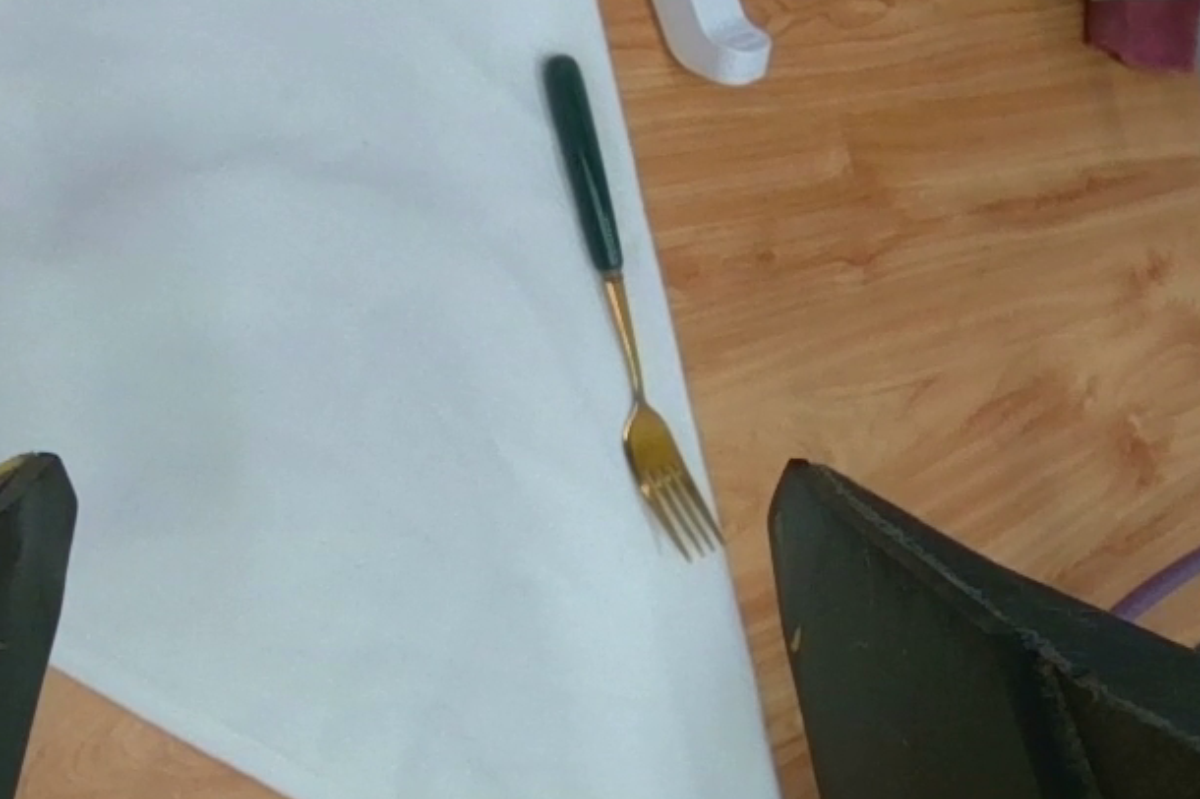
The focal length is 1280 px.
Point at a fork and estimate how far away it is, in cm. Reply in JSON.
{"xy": [665, 487], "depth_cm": 48.7}
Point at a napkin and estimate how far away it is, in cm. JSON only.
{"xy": [193, 264], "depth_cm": 39.4}
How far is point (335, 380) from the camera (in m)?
0.417
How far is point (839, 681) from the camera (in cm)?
12.5
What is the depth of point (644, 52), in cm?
50.9
